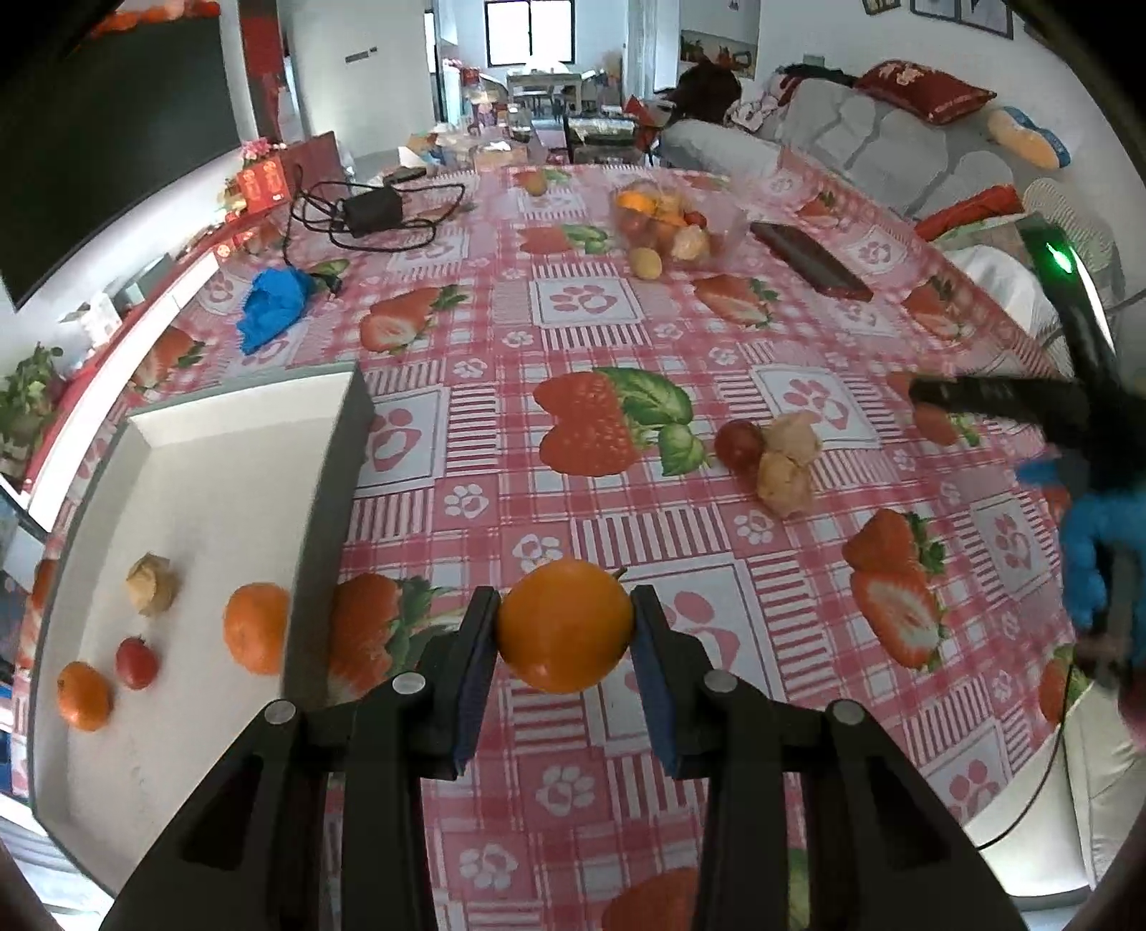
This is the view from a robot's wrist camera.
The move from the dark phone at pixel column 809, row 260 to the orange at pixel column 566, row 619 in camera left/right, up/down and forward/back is 250 millimeters to the left, 261 millimeters down and 253 millimeters back.
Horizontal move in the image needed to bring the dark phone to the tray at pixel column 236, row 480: left.
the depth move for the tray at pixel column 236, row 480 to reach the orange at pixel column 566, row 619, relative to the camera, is closer
